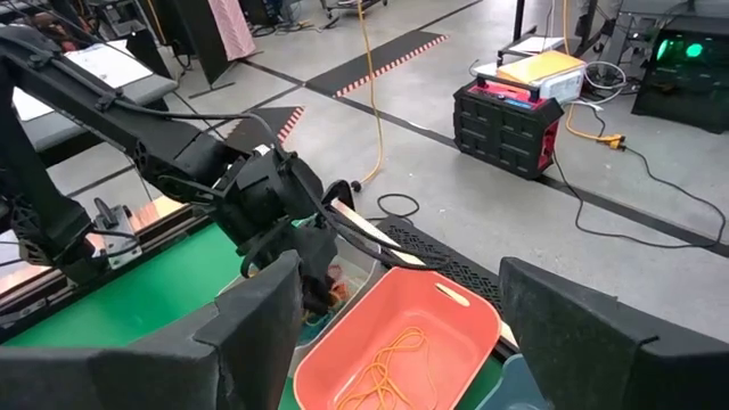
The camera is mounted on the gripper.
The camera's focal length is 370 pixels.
Query: What's the camera depth reading for the coral-orange basket at pixel (393, 330)? Round it. Write numbers in words.
Result: Forty-eight centimetres
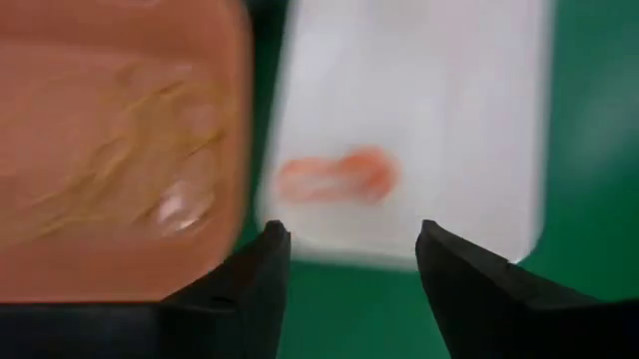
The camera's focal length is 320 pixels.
Query: What's the camera depth reading for the white basket at pixel (450, 119)? Round it. Write numbers in words.
Result: Twenty-five centimetres
